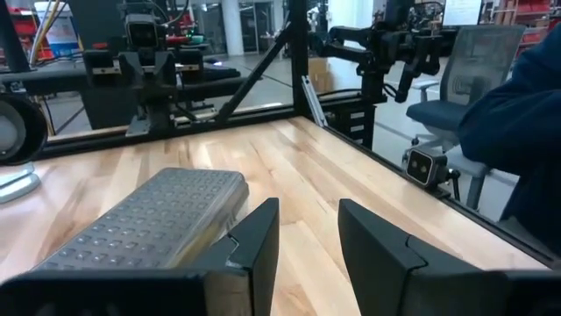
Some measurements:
Relative to my fingertips, how far to the side is the blue sleeve near [500, 139]? Say it as you would aloud.
Right: twenty-seven centimetres
tcp to the blue sleeve near [500, 139] along the approach axis, how far
Say it as you would aloud.
Twenty-six centimetres
